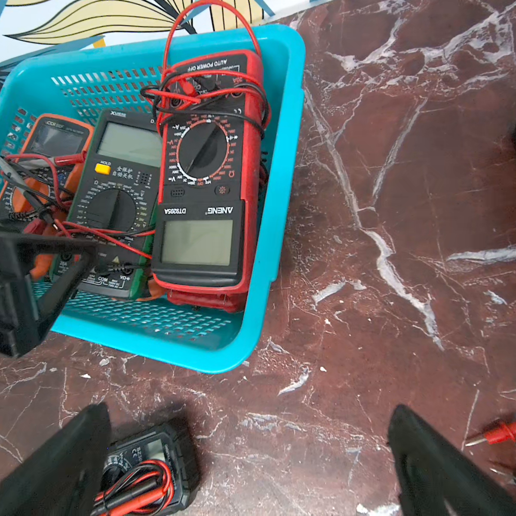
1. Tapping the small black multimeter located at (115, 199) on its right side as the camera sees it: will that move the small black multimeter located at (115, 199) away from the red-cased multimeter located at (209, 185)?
yes
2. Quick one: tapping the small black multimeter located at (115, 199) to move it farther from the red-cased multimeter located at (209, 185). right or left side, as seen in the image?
right
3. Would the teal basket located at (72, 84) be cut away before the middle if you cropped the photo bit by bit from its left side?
yes
